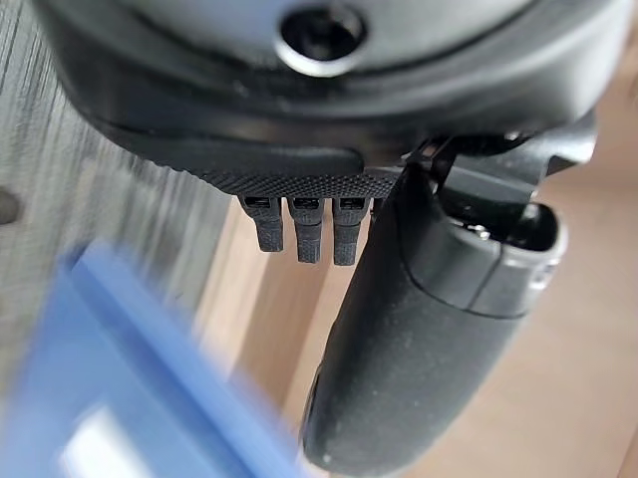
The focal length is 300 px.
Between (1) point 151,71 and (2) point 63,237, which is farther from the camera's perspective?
(2) point 63,237

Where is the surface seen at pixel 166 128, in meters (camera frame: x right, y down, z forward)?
(-0.028, -0.020, 0.050)

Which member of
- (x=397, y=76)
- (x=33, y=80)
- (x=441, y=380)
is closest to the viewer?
(x=397, y=76)

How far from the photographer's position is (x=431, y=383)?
6.4 centimetres

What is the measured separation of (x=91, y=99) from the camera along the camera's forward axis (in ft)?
0.154

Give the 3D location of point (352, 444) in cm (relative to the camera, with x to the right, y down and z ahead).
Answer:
(0.5, 5.1, 8.0)

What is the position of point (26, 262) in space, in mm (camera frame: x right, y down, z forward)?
(-499, 18, 485)

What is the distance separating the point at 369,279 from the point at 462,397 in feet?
0.106

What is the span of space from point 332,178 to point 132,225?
63.0 cm

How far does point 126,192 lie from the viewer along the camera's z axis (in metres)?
0.561

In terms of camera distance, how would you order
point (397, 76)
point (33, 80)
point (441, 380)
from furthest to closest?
1. point (33, 80)
2. point (441, 380)
3. point (397, 76)

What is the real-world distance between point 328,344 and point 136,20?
75mm

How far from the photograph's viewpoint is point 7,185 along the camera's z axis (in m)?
0.447

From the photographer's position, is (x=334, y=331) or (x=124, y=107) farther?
(x=334, y=331)

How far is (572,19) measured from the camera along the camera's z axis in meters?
0.035

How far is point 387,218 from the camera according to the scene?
6.3 cm

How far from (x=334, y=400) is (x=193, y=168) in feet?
0.214

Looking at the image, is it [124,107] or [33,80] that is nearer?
[124,107]

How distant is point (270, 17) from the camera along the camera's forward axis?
0.037m

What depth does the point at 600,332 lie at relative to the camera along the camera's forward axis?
0.480 meters

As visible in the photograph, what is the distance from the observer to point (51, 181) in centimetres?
48.3

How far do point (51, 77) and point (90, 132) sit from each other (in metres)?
0.088
